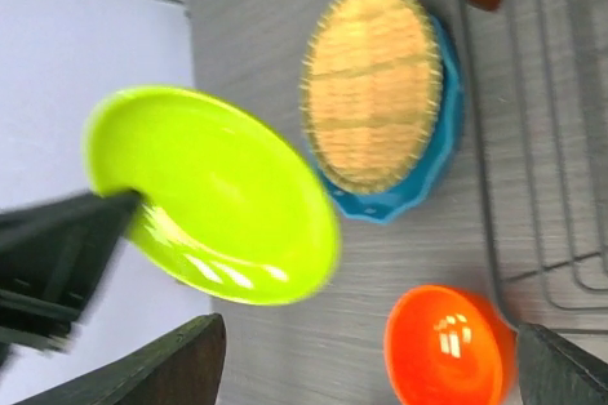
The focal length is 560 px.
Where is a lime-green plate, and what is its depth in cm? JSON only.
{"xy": [235, 226], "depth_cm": 33.1}
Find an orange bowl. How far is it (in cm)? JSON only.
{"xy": [448, 347], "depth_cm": 44.6}
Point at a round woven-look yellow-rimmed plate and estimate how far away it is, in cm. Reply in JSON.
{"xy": [372, 67], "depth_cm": 48.8}
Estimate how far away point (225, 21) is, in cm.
71.4
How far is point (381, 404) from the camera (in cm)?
55.6
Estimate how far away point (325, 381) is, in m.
0.623
